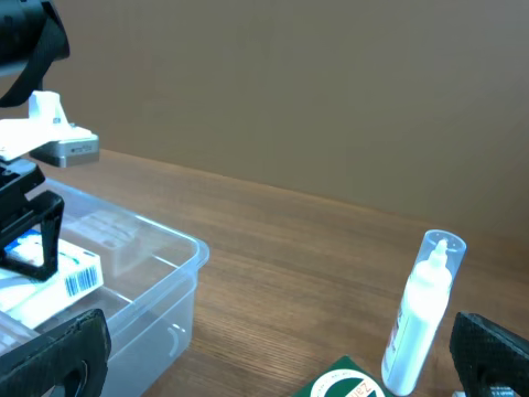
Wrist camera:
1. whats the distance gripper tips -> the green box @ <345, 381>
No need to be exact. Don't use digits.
twenty-one centimetres
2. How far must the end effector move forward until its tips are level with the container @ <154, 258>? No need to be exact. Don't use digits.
twenty centimetres
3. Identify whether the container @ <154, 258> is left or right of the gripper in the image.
left
